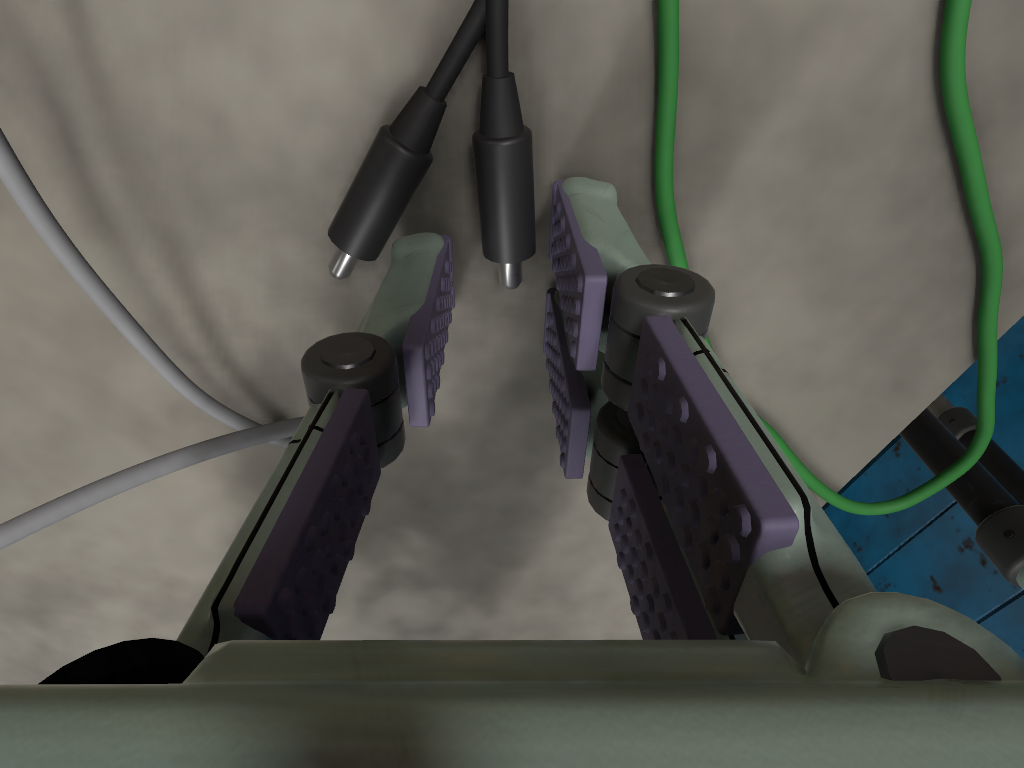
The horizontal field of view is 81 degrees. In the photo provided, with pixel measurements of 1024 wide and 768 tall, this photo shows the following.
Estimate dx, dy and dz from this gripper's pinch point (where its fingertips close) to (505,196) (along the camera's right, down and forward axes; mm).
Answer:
(1, -21, -8)

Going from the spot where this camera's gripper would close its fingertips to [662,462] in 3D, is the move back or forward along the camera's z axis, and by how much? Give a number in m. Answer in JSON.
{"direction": "back", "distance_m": 0.053}

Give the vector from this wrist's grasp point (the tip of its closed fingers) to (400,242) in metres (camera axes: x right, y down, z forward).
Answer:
(-0.022, -0.015, 0.002)

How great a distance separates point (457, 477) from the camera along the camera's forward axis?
0.607 feet

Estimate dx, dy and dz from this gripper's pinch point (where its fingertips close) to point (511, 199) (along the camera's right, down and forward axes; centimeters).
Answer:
(0.2, -2.1, -0.8)

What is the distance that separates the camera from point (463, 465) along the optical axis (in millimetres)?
182

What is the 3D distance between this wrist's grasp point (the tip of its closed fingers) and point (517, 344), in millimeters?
29

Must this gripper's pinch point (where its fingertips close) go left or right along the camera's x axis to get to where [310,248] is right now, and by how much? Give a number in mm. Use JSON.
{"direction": "left", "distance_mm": 45}

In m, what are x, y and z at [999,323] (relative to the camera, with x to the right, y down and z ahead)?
(0.126, -0.016, 0.155)

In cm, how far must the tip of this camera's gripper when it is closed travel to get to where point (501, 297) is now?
2.0

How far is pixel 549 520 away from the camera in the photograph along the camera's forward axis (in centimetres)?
19.7

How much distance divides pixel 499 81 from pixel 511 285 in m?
0.043

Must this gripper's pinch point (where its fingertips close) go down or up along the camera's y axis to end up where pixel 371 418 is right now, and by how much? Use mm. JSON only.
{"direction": "down", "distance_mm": 22}

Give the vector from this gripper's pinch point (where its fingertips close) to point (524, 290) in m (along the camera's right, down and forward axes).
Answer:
(0.006, -0.007, 0.018)

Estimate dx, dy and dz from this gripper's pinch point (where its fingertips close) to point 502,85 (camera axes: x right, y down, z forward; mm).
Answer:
(1, -38, -19)

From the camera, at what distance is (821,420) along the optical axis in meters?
0.174

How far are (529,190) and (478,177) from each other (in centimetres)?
1.1

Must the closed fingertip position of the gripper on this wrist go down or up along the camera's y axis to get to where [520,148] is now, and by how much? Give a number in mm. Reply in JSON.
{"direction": "up", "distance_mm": 29}

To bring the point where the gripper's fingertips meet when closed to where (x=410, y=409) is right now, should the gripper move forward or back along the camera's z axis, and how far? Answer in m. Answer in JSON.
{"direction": "back", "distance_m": 0.022}
